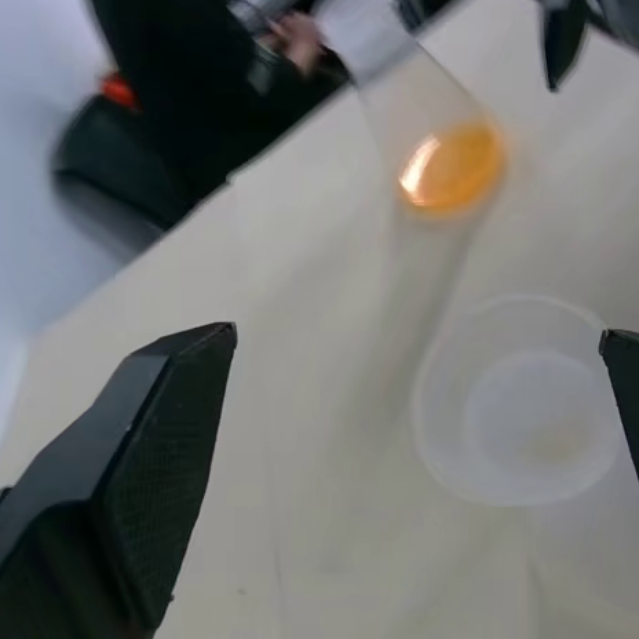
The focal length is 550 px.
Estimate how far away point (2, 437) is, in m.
0.705
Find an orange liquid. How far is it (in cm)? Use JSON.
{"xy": [449, 168], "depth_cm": 46.4}
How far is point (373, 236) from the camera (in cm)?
50.3
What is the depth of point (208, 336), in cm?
8.9
